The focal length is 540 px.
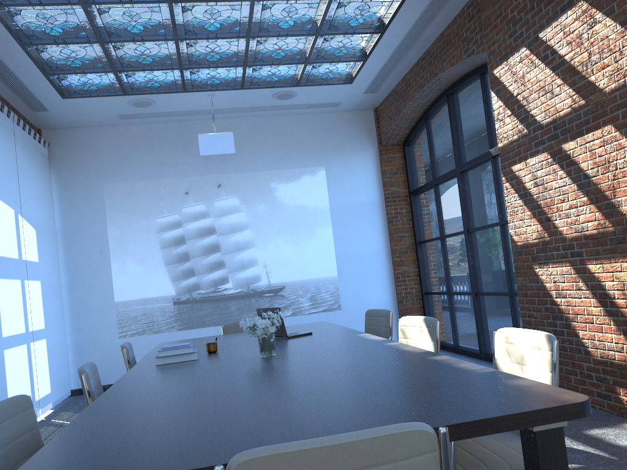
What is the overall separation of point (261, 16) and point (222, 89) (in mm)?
1991

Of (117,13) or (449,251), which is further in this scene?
(449,251)

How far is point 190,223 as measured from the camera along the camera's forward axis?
27.7ft

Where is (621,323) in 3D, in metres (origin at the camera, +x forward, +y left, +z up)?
(3.97, -2.25, -0.49)

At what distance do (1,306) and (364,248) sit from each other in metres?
5.25

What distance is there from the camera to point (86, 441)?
193 centimetres

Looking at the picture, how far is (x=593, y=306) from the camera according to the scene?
13.9 feet

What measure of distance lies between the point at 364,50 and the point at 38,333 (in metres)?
5.37

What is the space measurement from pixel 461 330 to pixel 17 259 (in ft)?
19.2

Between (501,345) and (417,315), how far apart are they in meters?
6.10

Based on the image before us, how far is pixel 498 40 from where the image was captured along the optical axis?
5.16m

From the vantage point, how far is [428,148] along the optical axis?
8093 millimetres

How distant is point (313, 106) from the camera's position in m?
8.49

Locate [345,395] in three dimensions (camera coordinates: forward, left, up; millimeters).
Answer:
(2190, -130, -559)

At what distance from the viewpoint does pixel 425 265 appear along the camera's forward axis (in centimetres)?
884

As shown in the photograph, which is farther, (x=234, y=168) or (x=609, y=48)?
(x=234, y=168)

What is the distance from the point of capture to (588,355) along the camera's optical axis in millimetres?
4369

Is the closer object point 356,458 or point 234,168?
point 356,458

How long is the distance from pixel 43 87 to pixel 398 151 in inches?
208

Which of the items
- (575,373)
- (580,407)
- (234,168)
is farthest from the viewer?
(234,168)

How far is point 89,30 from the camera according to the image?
542 cm

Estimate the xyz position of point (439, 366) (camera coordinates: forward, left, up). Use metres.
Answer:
(2.56, -0.59, -0.52)

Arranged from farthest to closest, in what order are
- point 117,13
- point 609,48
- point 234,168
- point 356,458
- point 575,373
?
1. point 234,168
2. point 117,13
3. point 575,373
4. point 609,48
5. point 356,458
